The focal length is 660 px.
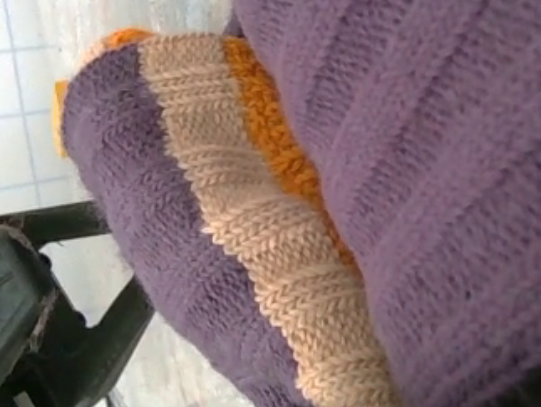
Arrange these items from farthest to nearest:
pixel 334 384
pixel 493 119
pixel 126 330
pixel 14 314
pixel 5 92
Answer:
1. pixel 5 92
2. pixel 126 330
3. pixel 14 314
4. pixel 334 384
5. pixel 493 119

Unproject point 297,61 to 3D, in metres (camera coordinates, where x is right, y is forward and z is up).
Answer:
(0.003, 0.074, 0.016)

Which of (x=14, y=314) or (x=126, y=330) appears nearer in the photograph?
(x=14, y=314)

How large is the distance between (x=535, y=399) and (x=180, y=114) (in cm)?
6.1

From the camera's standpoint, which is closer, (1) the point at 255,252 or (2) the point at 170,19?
(1) the point at 255,252

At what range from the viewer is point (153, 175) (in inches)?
3.76

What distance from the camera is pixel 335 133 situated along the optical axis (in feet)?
0.24

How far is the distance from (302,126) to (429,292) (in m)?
0.03

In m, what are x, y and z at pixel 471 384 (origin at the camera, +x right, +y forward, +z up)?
(0.020, 0.063, -0.018)

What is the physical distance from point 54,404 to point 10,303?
9.1cm

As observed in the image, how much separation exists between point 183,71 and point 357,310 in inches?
1.77

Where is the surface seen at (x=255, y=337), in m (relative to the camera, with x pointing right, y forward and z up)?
(-0.002, 0.085, -0.017)

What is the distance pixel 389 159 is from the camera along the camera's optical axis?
0.219 feet

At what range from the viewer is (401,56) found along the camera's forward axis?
0.06 meters

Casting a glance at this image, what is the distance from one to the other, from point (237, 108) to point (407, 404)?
4.9cm

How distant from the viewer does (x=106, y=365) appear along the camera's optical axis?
19.7cm

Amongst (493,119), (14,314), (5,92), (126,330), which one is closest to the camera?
(493,119)

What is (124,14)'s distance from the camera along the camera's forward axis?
25.3 centimetres

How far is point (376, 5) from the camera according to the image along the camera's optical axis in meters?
0.06

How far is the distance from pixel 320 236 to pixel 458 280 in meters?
0.03

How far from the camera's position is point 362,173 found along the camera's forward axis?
71 millimetres

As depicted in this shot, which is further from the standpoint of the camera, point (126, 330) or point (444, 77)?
point (126, 330)

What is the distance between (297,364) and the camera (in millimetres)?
81
